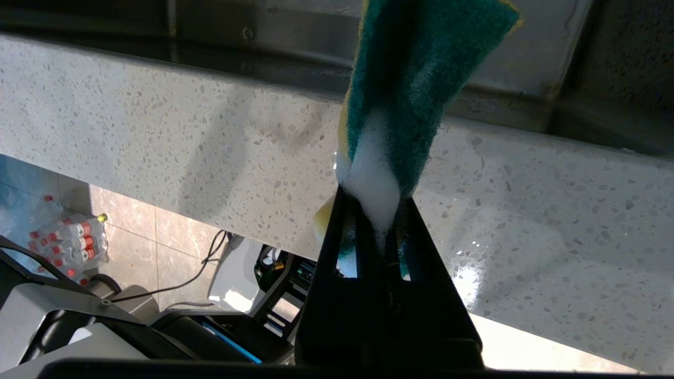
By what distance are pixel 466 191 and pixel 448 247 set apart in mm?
33

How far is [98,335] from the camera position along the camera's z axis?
0.36 meters

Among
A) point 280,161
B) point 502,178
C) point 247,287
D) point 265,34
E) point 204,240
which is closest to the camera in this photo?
point 502,178

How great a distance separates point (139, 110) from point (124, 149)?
1.41 inches

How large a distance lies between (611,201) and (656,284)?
45mm

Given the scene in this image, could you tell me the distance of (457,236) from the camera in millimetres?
183

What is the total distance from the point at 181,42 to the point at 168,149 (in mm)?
236

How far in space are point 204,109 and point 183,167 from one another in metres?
0.05

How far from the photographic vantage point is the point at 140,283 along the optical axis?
1.64 m

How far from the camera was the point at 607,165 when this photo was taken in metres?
0.15

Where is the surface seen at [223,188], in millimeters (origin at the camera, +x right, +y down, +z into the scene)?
(-76, -2, 227)

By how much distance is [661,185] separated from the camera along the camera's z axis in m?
0.14

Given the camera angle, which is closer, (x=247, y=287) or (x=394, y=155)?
(x=394, y=155)

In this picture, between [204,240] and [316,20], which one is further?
[204,240]

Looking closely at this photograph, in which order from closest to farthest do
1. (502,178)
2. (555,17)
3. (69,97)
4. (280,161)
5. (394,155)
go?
(394,155) < (502,178) < (280,161) < (69,97) < (555,17)

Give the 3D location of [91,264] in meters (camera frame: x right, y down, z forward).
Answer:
(-1.178, 0.354, 1.619)

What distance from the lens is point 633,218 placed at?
15.2 cm

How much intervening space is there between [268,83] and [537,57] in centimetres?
27.0

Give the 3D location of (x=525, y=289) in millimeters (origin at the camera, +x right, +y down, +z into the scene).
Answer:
(100, 52, 177)

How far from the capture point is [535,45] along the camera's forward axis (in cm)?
31.8

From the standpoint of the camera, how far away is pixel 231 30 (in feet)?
1.33

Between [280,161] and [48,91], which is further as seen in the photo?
[48,91]

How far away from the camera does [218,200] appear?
231mm
